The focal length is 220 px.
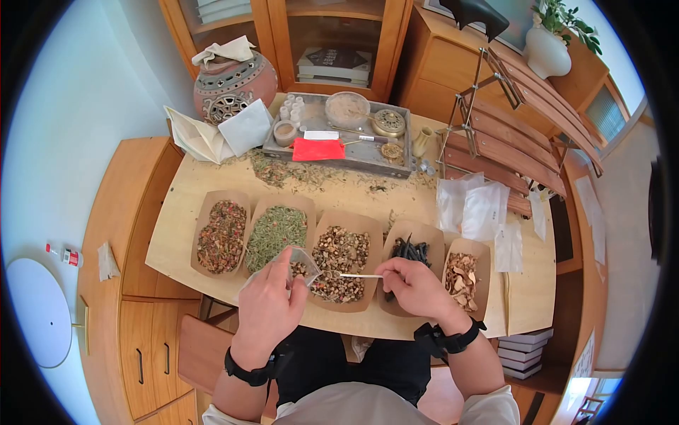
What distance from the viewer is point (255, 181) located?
0.437 m

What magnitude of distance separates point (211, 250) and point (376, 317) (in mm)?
333

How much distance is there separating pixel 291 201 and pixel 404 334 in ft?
1.102

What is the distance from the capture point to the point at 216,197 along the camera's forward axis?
40.6cm

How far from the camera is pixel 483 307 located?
0.327 m

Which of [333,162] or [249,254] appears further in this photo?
[333,162]

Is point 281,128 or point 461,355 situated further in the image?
point 281,128

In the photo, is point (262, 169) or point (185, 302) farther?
point (185, 302)

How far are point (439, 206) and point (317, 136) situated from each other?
29.0cm

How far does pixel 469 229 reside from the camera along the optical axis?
1.238 feet

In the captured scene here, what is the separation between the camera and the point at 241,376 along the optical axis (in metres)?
0.208

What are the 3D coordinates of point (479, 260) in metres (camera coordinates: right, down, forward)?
(0.306, 0.105, 0.376)

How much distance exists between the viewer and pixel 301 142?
0.420 meters

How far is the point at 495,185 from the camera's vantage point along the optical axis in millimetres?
367

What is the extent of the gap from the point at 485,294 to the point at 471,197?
200 mm

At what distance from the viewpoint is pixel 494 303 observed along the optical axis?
0.351 m

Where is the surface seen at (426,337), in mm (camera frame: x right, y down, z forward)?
(145, 197, 275)

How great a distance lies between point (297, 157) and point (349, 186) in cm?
12.1

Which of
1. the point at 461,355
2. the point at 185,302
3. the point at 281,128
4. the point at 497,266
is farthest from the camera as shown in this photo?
the point at 185,302

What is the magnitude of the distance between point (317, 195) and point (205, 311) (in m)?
1.047

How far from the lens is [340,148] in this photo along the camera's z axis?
0.423m

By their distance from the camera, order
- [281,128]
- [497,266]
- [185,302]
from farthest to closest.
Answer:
[185,302]
[281,128]
[497,266]

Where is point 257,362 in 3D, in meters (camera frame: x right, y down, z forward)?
(-0.097, 0.193, 0.216)
